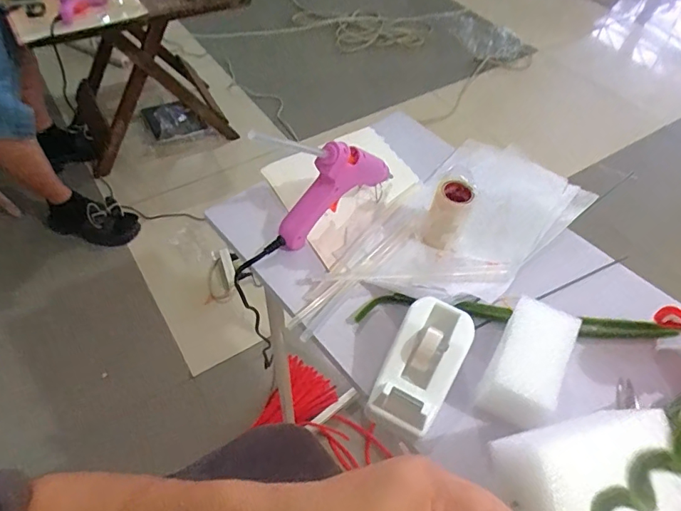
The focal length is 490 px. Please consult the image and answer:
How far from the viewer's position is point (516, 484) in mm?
290

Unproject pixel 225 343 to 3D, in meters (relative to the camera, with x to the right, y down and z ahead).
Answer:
(-0.268, 0.204, 1.142)

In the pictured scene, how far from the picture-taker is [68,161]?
1459mm

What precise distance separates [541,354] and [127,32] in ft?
4.234

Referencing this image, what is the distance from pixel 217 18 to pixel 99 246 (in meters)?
0.929

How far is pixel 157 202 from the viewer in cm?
149.3

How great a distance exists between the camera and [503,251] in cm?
48.0

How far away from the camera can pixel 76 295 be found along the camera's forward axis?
123.9cm

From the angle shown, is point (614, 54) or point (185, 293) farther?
point (614, 54)

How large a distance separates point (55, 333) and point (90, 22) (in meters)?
0.741

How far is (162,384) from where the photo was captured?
110.7 cm

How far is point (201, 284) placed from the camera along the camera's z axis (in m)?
1.252

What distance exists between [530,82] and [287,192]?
165.5 cm

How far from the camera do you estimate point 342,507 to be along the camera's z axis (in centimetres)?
21.1

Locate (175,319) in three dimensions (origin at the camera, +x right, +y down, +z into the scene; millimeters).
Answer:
(-405, 157, 1200)

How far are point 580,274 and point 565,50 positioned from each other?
178.0cm

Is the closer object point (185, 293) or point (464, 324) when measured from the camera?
point (464, 324)

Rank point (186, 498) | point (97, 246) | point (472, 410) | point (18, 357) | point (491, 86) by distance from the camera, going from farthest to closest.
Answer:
1. point (491, 86)
2. point (97, 246)
3. point (18, 357)
4. point (472, 410)
5. point (186, 498)

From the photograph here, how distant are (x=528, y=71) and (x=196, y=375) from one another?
161.8cm

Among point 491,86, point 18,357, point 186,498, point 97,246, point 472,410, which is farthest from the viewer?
point 491,86

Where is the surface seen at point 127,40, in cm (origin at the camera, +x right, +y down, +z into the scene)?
(-54.5, -54.8, 124.8)

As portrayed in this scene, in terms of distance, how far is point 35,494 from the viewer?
11.60 inches
